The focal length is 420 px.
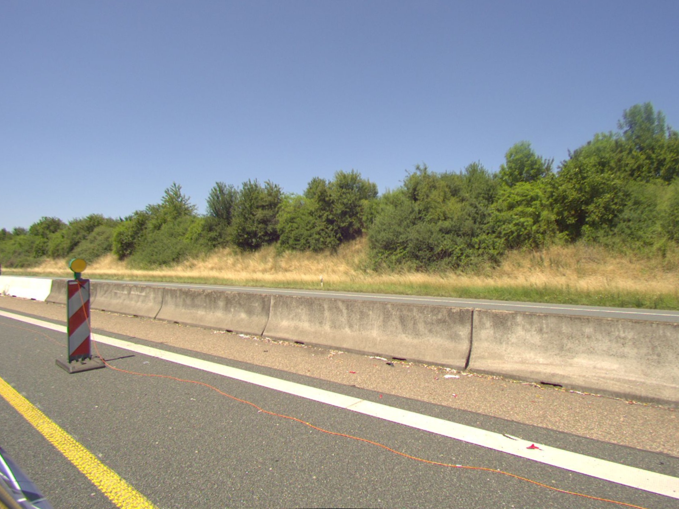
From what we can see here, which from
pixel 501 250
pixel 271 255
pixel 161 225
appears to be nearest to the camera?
pixel 501 250

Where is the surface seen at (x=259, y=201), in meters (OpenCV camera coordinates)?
(-8.79, -5.66, 46.15)

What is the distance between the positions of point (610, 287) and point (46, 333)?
844 inches

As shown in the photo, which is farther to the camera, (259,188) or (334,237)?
(259,188)

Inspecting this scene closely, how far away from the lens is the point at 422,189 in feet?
107

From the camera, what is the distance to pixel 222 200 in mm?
50234

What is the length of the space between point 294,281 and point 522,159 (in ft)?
74.9

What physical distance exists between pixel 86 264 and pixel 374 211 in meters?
51.7

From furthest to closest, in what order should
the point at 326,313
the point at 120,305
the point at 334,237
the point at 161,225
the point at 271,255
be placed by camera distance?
the point at 161,225 > the point at 271,255 > the point at 334,237 > the point at 120,305 > the point at 326,313

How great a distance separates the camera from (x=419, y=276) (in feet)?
89.0

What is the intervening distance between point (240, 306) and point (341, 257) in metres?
28.1

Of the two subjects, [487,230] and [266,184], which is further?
[266,184]

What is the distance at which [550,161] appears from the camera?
135 feet

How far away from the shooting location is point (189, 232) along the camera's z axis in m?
52.1

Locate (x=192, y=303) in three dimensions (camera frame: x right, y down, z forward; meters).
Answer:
(-3.38, 1.09, 9.69)

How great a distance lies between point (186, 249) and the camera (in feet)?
165

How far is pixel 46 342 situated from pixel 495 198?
1111 inches

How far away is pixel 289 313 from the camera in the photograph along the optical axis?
7.71 meters

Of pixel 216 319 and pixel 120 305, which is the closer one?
pixel 216 319

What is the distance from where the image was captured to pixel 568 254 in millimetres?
25290

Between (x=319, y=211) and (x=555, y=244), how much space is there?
20.7 meters

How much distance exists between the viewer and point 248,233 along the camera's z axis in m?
44.8

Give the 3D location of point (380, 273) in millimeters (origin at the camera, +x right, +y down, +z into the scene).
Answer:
(2959, 1333, 30943)
